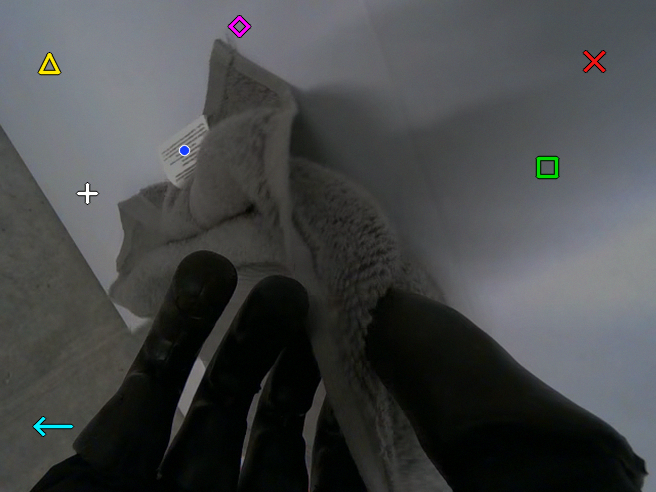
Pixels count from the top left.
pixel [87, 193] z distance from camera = 0.479 m
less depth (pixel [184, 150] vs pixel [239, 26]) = pixel [239, 26]
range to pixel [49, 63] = 0.401 m
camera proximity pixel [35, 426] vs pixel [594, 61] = pixel [594, 61]
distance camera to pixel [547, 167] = 0.217 m
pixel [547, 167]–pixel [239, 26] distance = 0.217 m
